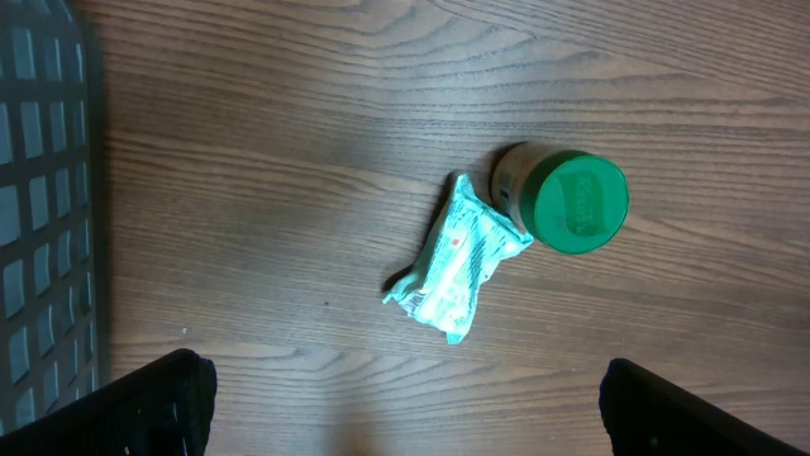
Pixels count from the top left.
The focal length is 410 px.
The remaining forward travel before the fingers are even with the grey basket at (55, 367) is 4.1 inches.
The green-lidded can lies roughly 7.7 inches from the fingertips.
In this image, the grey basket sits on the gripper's left.
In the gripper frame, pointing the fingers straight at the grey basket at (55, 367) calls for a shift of 7.9 inches left and 4.0 inches down.
